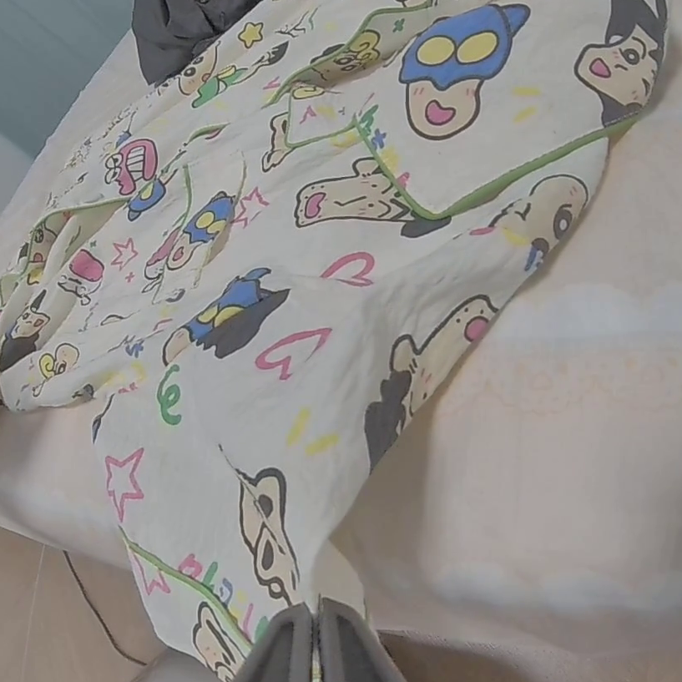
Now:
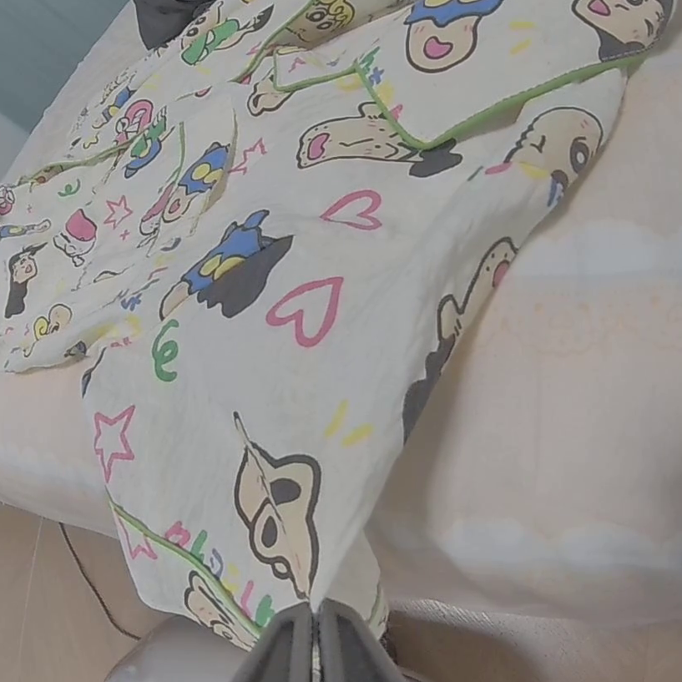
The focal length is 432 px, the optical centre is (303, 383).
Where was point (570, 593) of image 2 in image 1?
[553, 628]
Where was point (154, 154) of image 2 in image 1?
[158, 196]
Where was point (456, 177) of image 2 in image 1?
[442, 237]
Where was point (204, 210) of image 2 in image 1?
[207, 262]
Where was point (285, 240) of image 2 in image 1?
[282, 293]
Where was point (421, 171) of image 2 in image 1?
[411, 232]
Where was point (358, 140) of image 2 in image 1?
[352, 199]
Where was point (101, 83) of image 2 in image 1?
[103, 115]
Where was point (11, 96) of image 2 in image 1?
[13, 118]
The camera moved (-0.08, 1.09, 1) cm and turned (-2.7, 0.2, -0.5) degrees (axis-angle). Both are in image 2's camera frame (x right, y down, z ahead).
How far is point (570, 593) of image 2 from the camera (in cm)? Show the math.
Same point in image 1: (553, 628)
Lens distortion: too large to triangulate
Depth by eye ≈ 10.6 cm
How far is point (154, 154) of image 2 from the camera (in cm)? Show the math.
Same point in image 1: (158, 196)
Lens distortion: too large to triangulate
Depth by eye ≈ 22.9 cm
